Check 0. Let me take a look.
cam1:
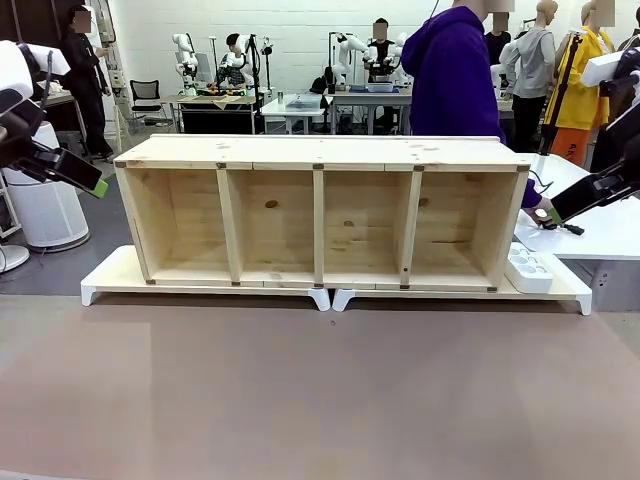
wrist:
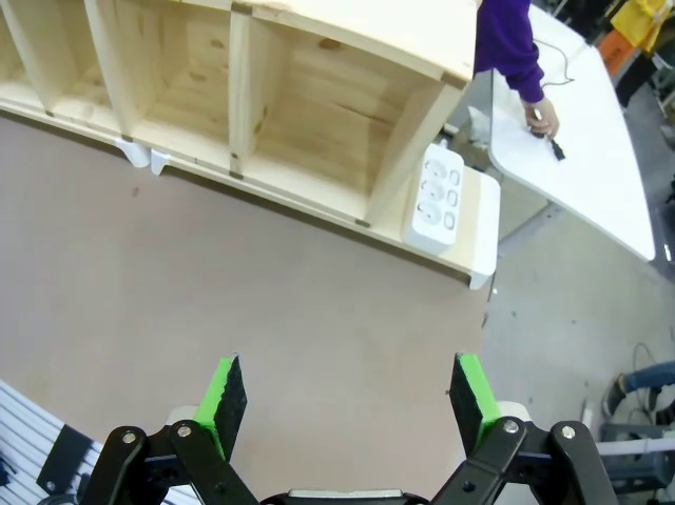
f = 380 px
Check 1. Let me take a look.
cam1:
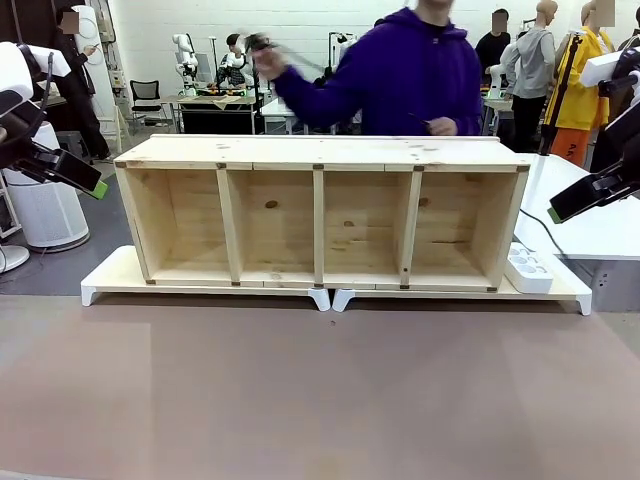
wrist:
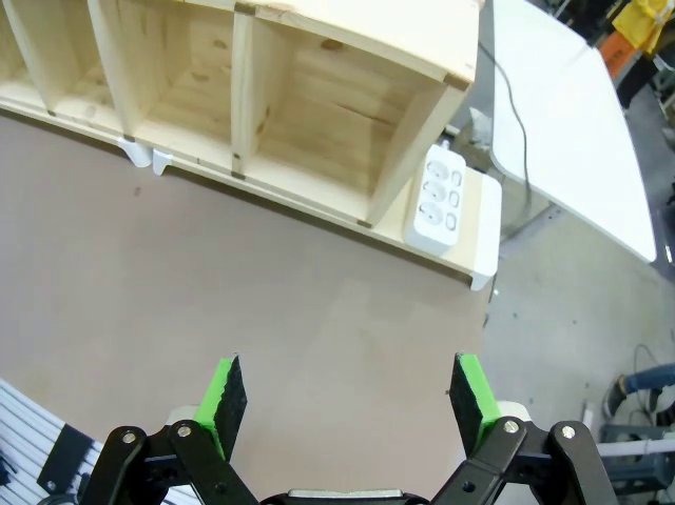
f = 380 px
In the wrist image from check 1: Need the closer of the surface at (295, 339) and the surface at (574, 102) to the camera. the surface at (295, 339)
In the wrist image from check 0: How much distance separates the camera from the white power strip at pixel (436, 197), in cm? 54.0 cm
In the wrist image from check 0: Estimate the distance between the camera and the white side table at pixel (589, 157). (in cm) 87.5 cm
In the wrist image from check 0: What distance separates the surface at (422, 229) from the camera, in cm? 51.1 cm
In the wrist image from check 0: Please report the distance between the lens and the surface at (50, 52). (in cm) 40.3 cm
